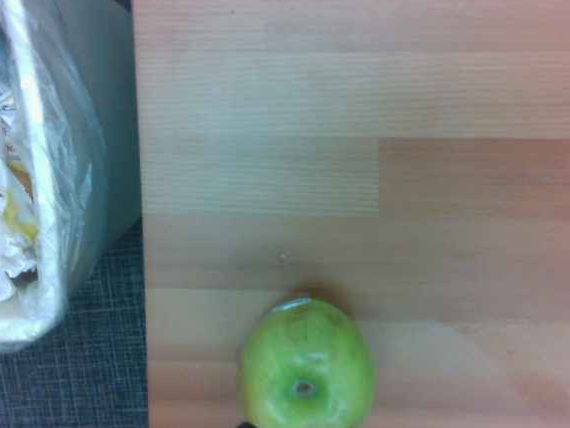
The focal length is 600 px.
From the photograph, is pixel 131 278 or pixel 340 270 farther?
pixel 131 278

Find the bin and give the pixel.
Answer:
[25, 169]

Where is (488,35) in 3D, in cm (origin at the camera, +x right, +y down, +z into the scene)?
(10.1, -8.9, 30.0)

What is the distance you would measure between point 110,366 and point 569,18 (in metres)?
0.833

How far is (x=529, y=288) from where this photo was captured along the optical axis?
31.8 centimetres

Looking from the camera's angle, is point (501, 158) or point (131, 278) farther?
point (131, 278)

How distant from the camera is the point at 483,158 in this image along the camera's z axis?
1.009 ft

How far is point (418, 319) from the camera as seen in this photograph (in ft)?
1.064

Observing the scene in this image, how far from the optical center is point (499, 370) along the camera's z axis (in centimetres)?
32.6

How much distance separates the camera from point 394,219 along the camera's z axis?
0.317 m

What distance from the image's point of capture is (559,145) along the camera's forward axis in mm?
305

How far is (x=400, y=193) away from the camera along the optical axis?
0.313 meters

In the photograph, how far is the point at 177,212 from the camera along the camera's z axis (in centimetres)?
32.5

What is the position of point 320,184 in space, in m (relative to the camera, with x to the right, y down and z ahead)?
(0.019, -0.015, 0.317)

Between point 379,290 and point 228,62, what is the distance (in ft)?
0.471

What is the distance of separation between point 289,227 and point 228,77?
0.280ft

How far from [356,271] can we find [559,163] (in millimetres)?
116
